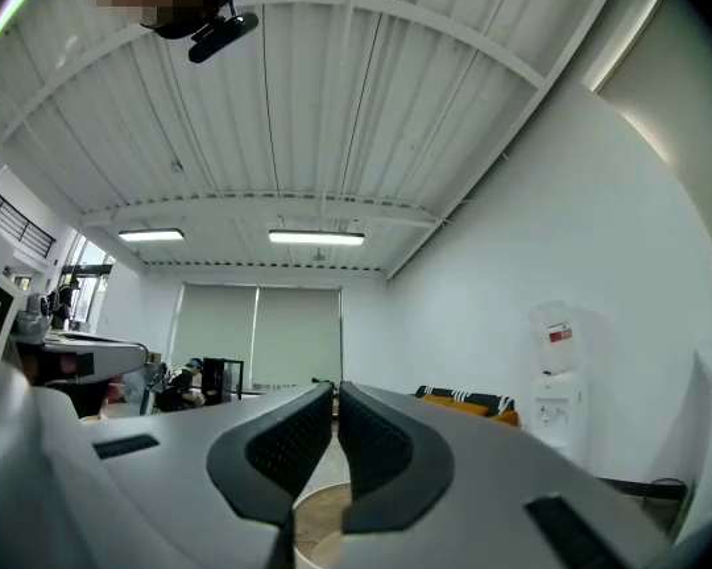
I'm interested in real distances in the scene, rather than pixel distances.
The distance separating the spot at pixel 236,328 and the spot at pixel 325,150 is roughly three hundred forty-seven centimetres.
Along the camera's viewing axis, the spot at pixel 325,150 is one hundred sixty-five centimetres out.
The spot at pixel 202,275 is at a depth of three hundred fifty centimetres.
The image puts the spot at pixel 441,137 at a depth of one hundred fifty-five centimetres.
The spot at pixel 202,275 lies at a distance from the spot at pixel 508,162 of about five hundred nineteen centimetres.
